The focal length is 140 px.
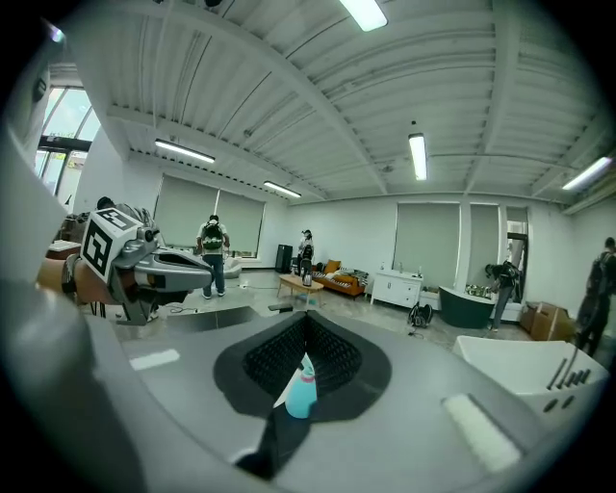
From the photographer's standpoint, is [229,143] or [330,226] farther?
[330,226]

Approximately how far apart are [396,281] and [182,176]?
20.183ft

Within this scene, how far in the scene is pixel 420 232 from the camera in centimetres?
301.7

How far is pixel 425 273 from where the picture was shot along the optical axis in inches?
112.26

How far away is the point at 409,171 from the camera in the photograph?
248.0 cm

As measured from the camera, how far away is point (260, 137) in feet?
6.993

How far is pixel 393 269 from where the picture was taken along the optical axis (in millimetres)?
3381

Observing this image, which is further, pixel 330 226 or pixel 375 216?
pixel 330 226

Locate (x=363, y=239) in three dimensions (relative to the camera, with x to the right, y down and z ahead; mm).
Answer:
(1542, -80, 3923)

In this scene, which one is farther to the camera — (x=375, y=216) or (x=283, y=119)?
(x=375, y=216)

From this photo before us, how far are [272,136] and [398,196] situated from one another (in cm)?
327.7

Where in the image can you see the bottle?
(301, 393)

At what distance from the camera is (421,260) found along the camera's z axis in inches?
116.53

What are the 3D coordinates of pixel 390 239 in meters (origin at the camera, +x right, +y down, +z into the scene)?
(2.117, -0.074, 3.469)

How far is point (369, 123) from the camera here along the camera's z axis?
5.170ft

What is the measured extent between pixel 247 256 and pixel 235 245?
648 millimetres

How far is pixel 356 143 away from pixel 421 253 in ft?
9.339

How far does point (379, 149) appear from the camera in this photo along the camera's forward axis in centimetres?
206.6
